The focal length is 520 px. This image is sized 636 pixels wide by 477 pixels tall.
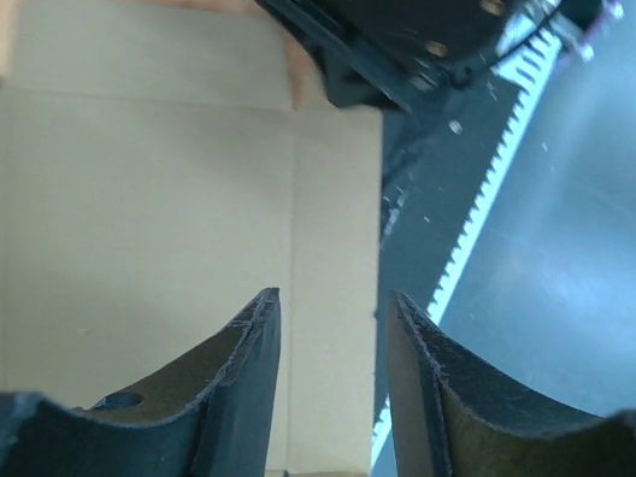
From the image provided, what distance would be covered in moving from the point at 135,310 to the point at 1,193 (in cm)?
10.8

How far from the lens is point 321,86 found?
362 mm

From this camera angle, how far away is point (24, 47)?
1.065 feet

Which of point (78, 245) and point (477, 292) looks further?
point (477, 292)

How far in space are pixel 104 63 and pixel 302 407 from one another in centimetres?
26.4

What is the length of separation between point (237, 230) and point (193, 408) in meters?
0.293

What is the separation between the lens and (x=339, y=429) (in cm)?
37.2

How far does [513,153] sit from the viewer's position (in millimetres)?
391

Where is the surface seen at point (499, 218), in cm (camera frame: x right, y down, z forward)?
(13.8, -1.5, 39.2)

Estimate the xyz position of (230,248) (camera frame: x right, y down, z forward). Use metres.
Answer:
(-0.059, 0.007, 0.357)

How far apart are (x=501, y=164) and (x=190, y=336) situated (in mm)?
258

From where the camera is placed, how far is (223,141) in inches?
13.85

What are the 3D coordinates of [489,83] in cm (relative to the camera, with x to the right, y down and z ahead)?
(12.8, -11.5, 38.2)

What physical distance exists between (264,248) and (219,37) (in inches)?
5.67

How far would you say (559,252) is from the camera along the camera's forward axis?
15.90 inches

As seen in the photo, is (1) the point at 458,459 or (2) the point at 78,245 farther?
(2) the point at 78,245

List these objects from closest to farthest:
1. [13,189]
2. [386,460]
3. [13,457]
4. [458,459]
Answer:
[13,457] → [458,459] → [13,189] → [386,460]

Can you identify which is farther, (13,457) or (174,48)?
(174,48)

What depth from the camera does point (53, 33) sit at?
32.7 cm

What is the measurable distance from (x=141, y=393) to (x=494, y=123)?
0.362 m

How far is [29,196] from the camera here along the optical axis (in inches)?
12.98

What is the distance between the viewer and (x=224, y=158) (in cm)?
35.3

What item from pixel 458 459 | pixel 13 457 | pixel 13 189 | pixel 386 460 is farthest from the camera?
pixel 386 460
